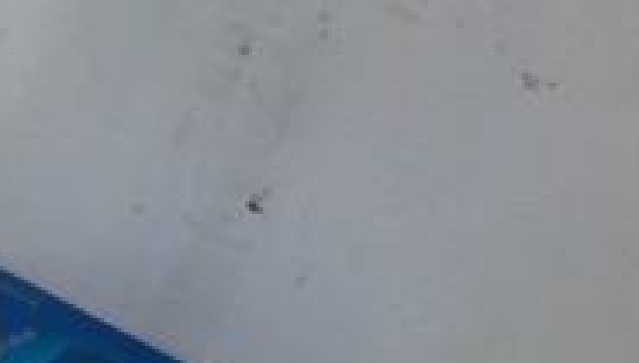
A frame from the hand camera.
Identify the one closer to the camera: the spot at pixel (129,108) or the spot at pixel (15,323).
The spot at pixel (15,323).
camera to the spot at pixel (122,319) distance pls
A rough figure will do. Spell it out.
Thirty-seven centimetres.
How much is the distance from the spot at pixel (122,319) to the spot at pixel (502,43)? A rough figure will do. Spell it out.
Twenty-three centimetres.
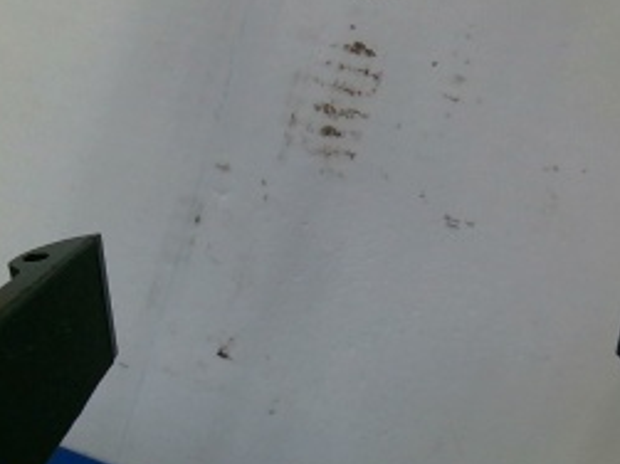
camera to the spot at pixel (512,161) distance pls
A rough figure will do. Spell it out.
Twenty-eight centimetres.
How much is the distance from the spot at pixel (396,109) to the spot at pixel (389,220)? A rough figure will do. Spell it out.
Six centimetres.
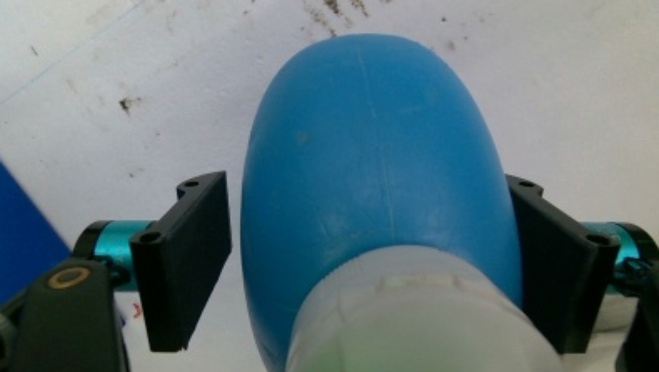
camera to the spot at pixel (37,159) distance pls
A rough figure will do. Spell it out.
Twenty-two centimetres.
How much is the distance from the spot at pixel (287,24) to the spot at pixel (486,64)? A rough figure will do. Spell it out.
Twelve centimetres.
